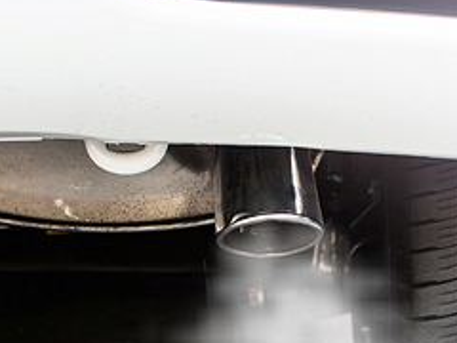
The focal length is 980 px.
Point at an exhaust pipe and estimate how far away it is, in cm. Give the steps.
Pixel: (267, 201)
Edges: (246, 147), (286, 254)
Apparent size = sqrt((286 - 246)**2 + (254 - 147)**2) = 114 px
True size ~ 8.0 cm
Distance = focal length * true size / apparent size = 980 * 8.0 / 114 = 68.8 cm
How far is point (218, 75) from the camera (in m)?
0.571
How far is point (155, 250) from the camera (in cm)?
101.9
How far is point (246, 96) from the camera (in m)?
0.578
